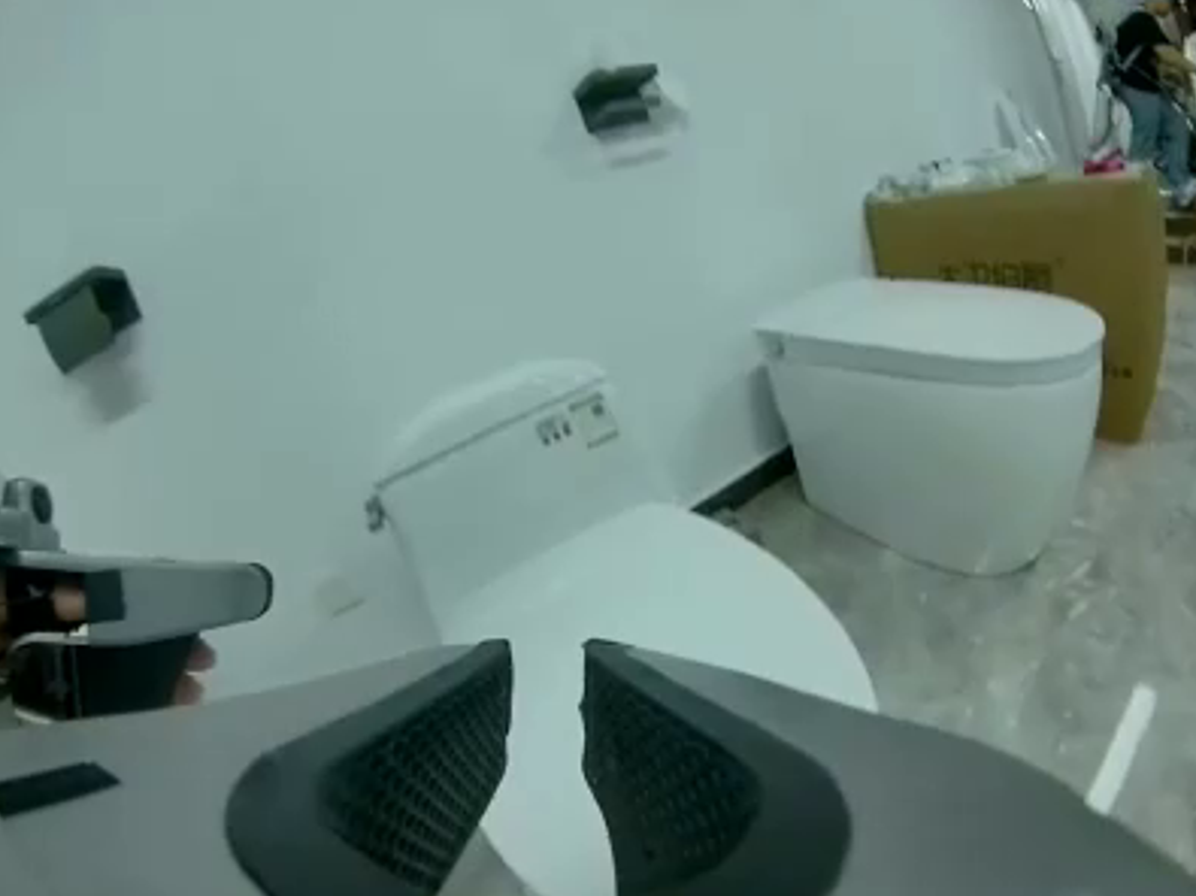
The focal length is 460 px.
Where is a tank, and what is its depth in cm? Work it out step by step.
Pixel: (513, 464)
Edge pixels: (397, 537), (620, 414)
Span in the image = sqrt((620 - 397)^2 + (537 - 414)^2) = 255 px
Real span ≈ 35.4 cm
Depth = focal length * real span / span in the image = 460 * 35.4 / 255 = 63.9 cm
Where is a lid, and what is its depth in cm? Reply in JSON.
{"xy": [931, 331], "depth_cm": 66.0}
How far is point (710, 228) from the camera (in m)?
1.033
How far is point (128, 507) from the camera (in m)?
0.712
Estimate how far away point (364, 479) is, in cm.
86.8
